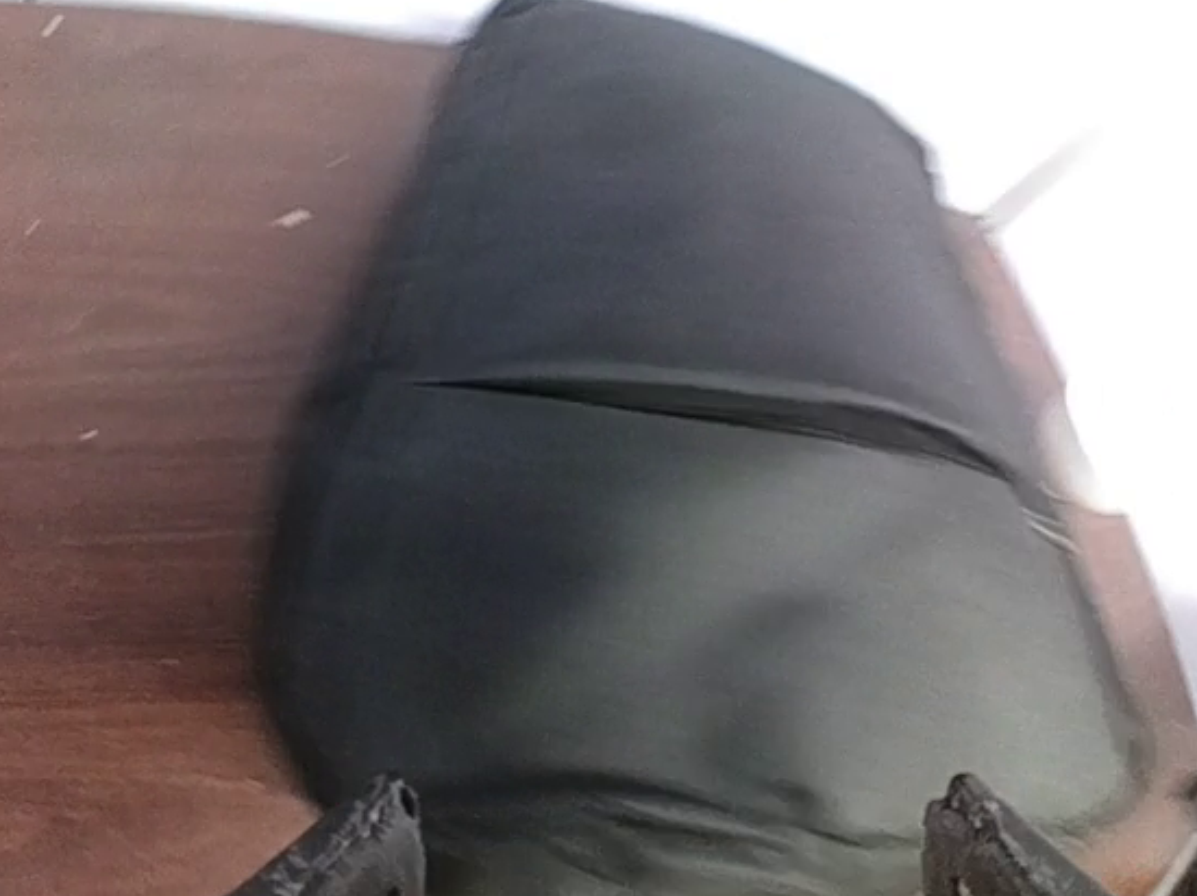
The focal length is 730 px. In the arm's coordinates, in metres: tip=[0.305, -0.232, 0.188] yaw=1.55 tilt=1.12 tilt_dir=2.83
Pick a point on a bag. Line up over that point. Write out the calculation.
Bag: at (671, 551)
Spot straight below the gripper: (485, 840)
Error right in the picture: about 0.026 m
Error up in the picture: about 0.069 m
Picture right, in the arm's axes = (cos(yaw), sin(yaw)) = (cos(1.55), sin(1.55)) = (0.021, 1.000)
Picture up, in the arm's axes = (-sin(yaw), cos(yaw)) = (-1.000, 0.021)
Move = error right * picture right + error up * picture up = 0.026 * (0.021, 1.000) + 0.069 * (-1.000, 0.021) = (-0.068, 0.027) m
Goal = tip + move = (0.305, -0.232) + (-0.068, 0.027) = (0.237, -0.205) m
Distance to move = sqrt((-0.068)^2 + 0.027^2) = 0.073 m
Lined up already (within 0.02 m)? 0.073 >= 0.02, so no
